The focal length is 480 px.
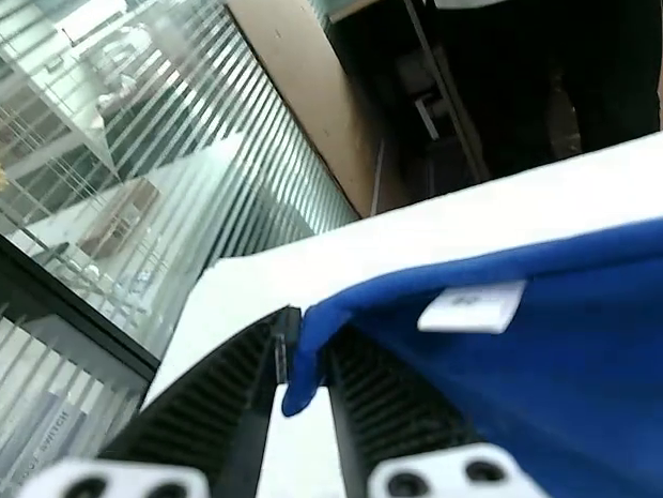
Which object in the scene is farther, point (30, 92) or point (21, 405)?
point (30, 92)

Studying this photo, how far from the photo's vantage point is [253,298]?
691 mm

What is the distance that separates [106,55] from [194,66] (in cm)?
28.6

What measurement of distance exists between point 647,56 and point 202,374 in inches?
46.24

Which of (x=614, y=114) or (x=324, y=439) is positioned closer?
(x=324, y=439)

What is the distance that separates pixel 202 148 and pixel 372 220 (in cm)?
54.7

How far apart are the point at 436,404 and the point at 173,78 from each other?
109.2 cm

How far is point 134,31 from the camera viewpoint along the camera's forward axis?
978mm

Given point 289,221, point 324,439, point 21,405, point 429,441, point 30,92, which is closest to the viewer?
point 429,441

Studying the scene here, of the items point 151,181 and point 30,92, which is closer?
point 30,92

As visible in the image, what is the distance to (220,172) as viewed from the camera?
110.3 centimetres

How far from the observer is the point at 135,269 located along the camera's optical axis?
0.80m

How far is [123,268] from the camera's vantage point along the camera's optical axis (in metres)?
0.77

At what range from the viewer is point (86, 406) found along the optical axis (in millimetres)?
638

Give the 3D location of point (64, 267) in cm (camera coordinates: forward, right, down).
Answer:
(68.1, -37.6, 2.6)

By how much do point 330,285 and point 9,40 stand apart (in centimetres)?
59.9

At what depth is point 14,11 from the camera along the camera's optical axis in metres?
0.73

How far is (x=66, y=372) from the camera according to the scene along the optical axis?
0.62 metres

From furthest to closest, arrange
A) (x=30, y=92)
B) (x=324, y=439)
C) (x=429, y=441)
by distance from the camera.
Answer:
(x=30, y=92)
(x=324, y=439)
(x=429, y=441)

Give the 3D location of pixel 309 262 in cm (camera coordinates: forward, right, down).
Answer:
(68.8, -3.1, 2.0)

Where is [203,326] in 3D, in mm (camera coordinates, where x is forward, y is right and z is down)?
(700, -185, 112)

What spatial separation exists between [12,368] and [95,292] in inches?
6.44

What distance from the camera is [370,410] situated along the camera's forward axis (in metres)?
0.09
